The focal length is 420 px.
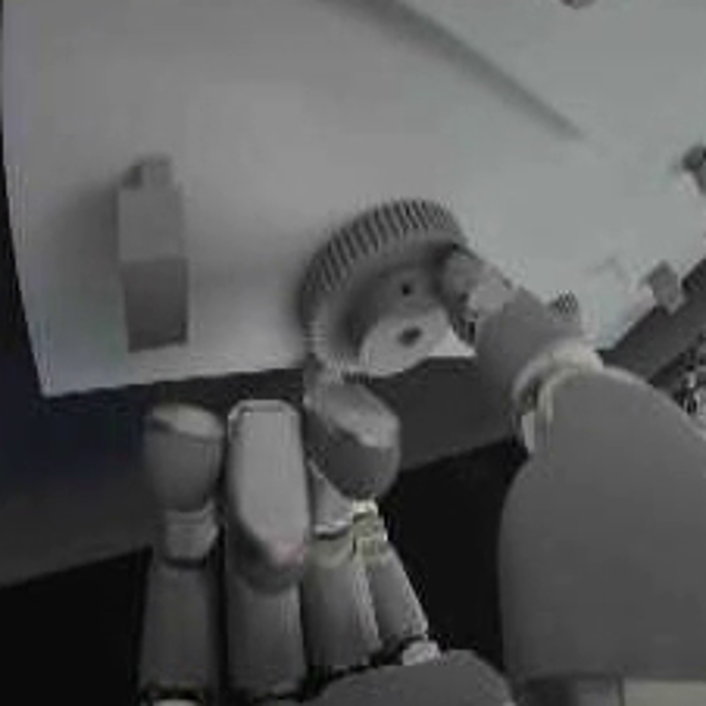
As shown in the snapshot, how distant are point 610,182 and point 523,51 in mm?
96

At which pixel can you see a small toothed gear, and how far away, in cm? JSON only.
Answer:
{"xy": [385, 270], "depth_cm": 12.6}

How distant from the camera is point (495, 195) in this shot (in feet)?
0.443

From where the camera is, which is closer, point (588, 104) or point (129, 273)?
point (129, 273)

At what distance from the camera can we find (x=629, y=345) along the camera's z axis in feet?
1.247

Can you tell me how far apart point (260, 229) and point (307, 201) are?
0.014m

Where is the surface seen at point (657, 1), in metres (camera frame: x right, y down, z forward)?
(0.074, -0.078, 0.078)

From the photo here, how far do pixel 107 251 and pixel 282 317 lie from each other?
0.062m

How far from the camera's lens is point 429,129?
0.352 feet

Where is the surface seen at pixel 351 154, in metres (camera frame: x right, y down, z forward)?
(-0.001, -0.041, 0.106)

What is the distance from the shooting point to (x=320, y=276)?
12.8 cm

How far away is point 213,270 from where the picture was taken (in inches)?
4.68

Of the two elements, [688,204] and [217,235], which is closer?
[217,235]

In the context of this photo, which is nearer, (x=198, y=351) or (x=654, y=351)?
(x=198, y=351)

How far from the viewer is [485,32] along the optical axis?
75 millimetres

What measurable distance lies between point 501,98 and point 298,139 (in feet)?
0.181

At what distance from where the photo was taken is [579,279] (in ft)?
0.678

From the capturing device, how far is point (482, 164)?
0.403 ft
